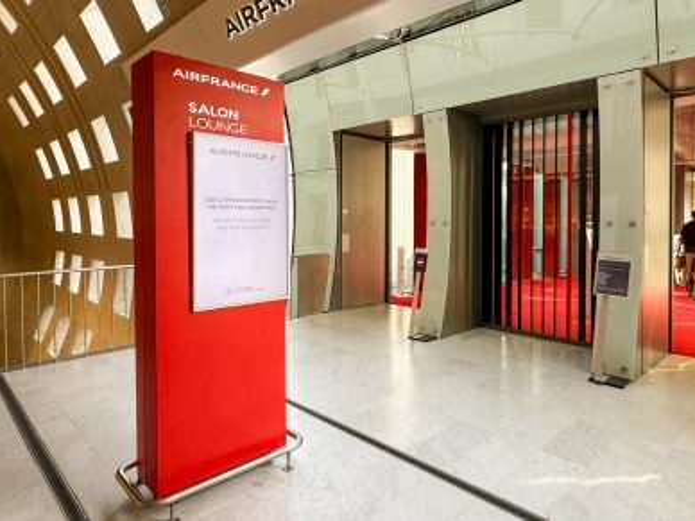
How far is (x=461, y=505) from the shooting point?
8.02 ft

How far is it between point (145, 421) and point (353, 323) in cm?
456

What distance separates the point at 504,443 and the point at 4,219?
29.7 meters

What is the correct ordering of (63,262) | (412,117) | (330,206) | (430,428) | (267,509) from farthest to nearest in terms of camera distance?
(63,262) > (330,206) > (412,117) > (430,428) > (267,509)

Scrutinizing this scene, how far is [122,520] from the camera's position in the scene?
2.47m

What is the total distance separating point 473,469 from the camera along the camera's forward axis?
2.79m

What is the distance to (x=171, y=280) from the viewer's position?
246 centimetres

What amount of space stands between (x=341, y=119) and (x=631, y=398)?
5.24m

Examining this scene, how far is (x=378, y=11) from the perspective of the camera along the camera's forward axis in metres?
3.99

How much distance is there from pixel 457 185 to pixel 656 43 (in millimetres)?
2577

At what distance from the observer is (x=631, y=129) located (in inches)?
163

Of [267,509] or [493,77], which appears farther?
[493,77]

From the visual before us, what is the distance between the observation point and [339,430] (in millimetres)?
3416

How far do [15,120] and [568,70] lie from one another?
19904 mm

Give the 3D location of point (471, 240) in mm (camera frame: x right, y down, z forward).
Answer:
(1637, -258, 6276)

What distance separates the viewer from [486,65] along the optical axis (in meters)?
5.21

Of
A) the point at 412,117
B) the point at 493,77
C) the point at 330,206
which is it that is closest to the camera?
the point at 493,77

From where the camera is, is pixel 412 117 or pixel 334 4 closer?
pixel 334 4

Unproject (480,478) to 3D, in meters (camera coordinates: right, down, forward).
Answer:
(0.75, 1.22, 2.69)

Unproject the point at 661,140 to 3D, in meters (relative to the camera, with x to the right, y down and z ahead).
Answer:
(3.08, -1.17, 4.54)

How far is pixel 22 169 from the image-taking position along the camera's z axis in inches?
857

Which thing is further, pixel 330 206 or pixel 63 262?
pixel 63 262

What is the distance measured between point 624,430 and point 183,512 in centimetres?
282
